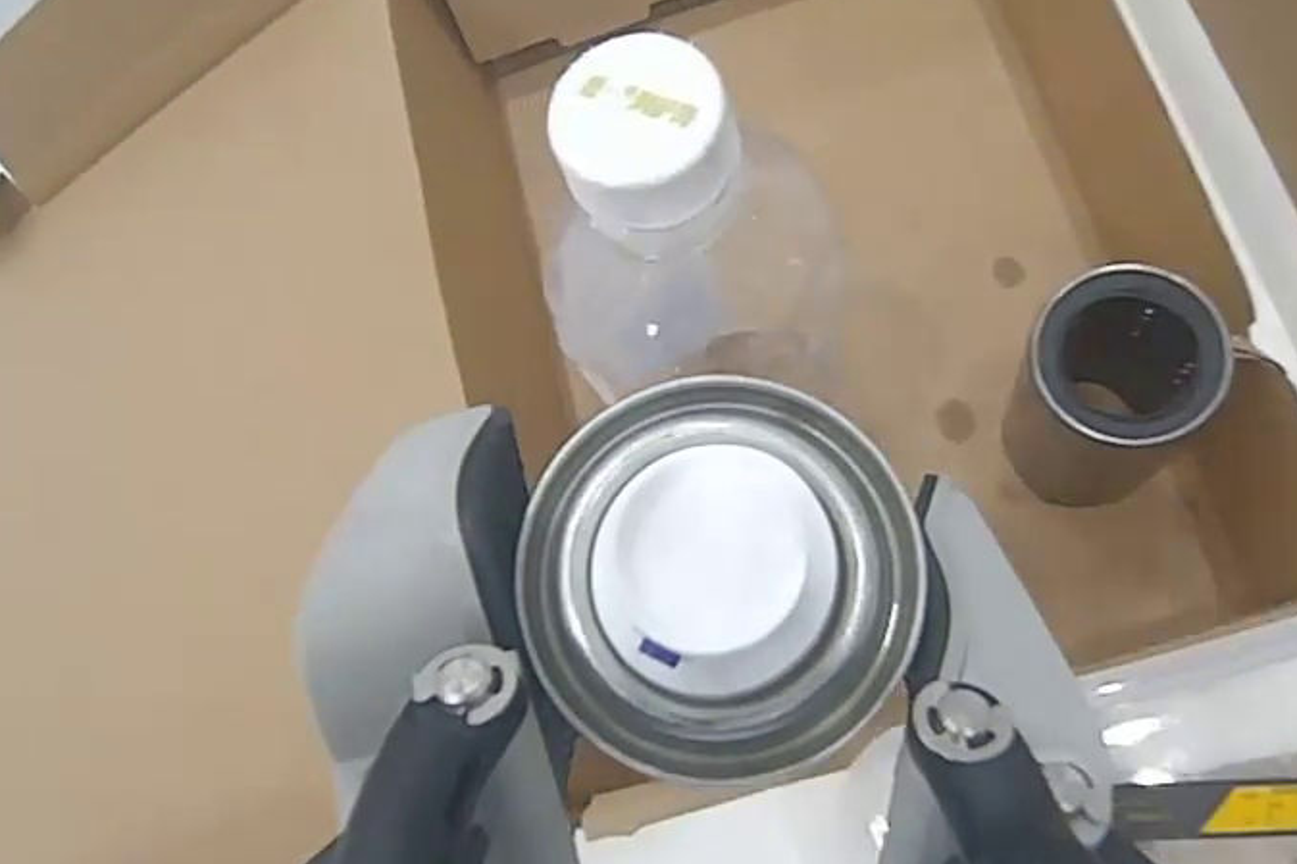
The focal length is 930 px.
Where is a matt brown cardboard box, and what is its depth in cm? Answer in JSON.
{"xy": [253, 241], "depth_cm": 32.6}
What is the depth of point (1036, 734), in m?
0.098
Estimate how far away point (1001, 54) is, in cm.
34.2
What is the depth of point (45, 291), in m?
0.376
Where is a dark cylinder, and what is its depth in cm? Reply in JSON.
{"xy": [1126, 368], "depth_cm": 26.5}
